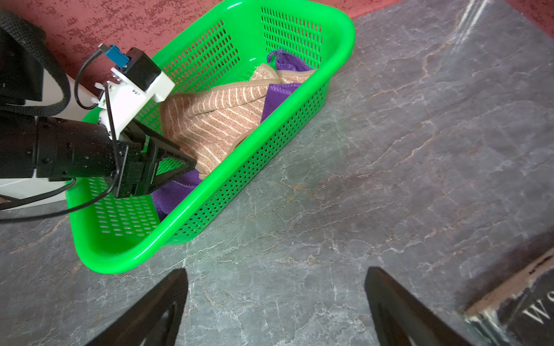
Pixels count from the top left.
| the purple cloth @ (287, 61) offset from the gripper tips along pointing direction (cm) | 30.9 |
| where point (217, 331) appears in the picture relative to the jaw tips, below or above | below |
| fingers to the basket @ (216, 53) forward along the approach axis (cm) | 34.9 |
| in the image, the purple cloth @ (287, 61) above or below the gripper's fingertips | above |
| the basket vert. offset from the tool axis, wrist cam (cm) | up: 10.8 |
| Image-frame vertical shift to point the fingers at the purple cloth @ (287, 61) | up |
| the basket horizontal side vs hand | left |
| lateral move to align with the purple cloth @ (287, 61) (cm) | right: 2.0 |
